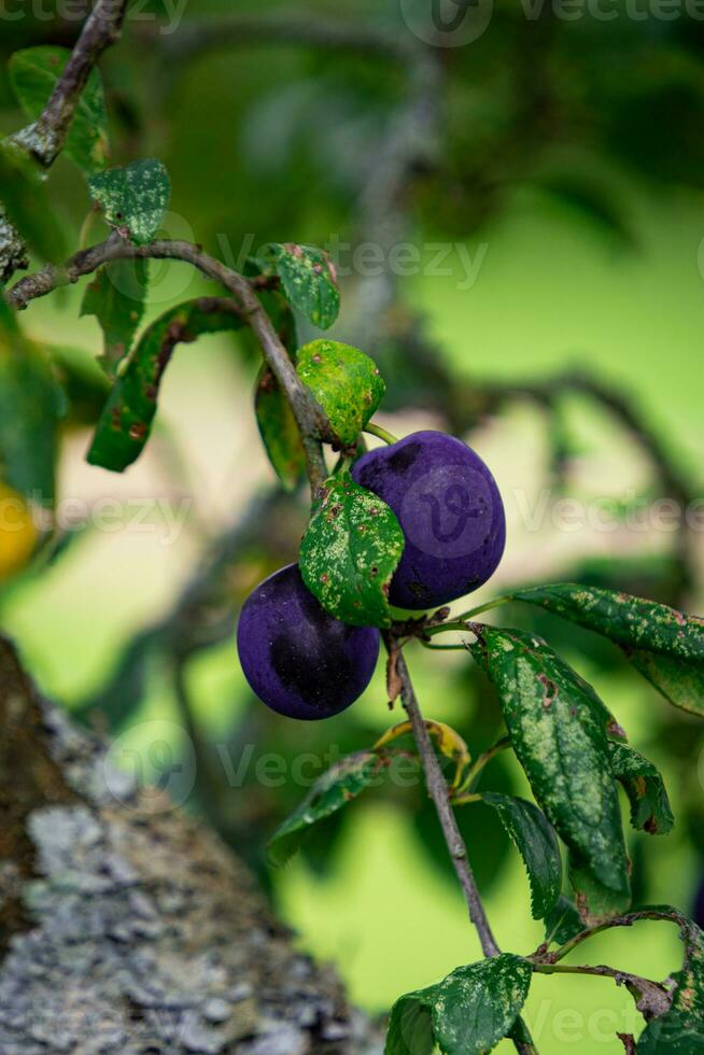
the green foliage seen at (560, 747) estimated length	5.8 centimetres.
the green foliage seen at (560, 747) z-depth	33.9 centimetres.
the second purple plum seen at (438, 517) → the green foliage seen at (560, 747) length	5.9 centimetres.
the plum fruit cluster actual length	7.1 centimetres.
the second purple plum seen at (438, 517) tip-to-tip length	3.7 centimetres.
